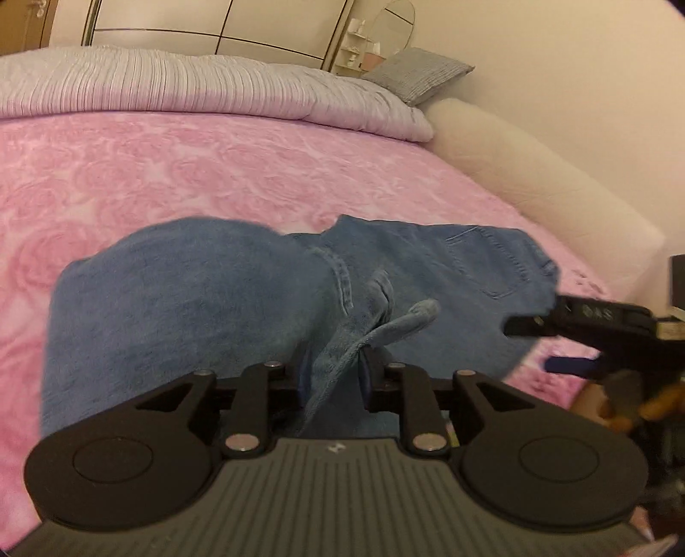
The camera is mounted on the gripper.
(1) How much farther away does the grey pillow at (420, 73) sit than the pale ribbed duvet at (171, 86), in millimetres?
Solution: 505 millimeters behind.
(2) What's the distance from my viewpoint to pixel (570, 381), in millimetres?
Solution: 304 millimeters or so.
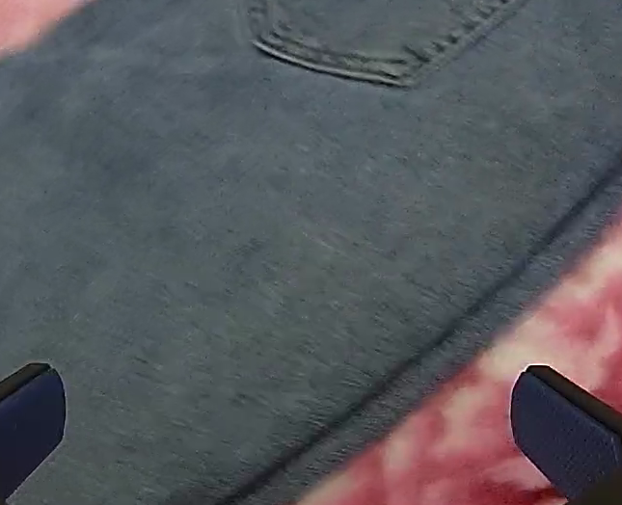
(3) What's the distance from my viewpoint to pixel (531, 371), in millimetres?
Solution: 124 millimeters or so.
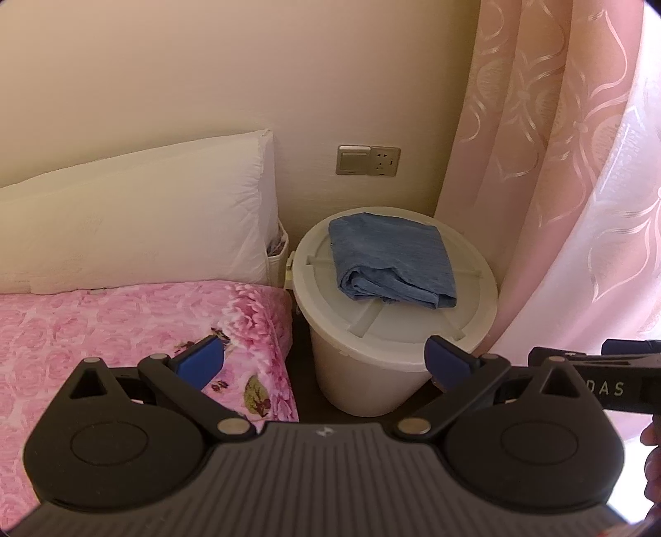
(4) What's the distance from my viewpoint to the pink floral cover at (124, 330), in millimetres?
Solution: 589 millimeters or so.
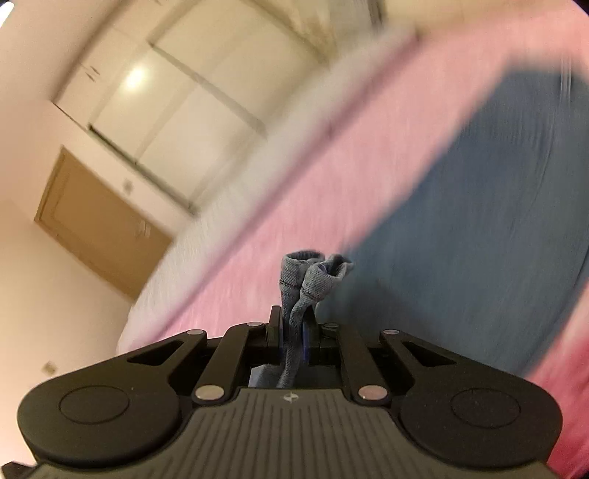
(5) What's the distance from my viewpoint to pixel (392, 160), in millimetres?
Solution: 434 millimeters or so.
